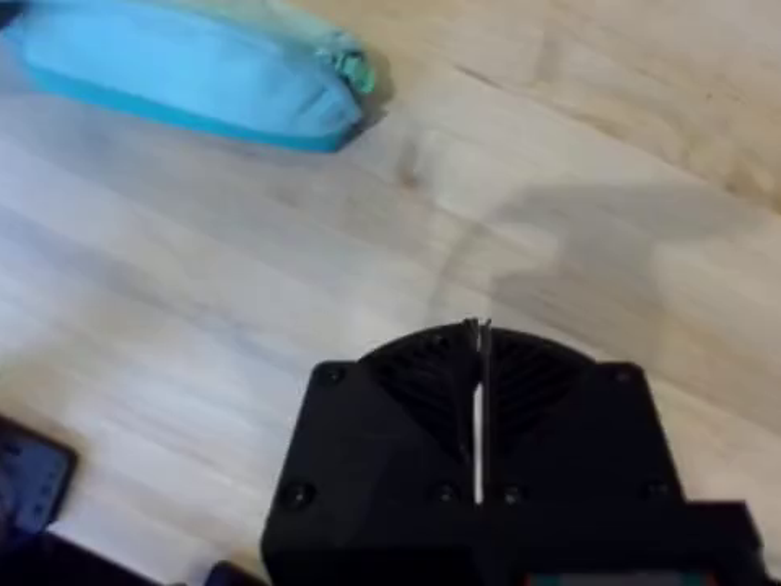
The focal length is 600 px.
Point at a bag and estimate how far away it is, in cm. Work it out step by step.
Location: (189, 74)
Edges: (7, 28), (373, 89)
Size in pixels = sqrt((373 - 7)**2 + (89 - 28)**2) = 371 px
Real size ~ 21.7 cm
Depth = focal length * real size / size in pixels = 600 * 21.7 / 371 = 35.1 cm
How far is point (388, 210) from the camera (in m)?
0.41
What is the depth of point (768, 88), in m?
0.39
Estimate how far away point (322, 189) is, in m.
0.42
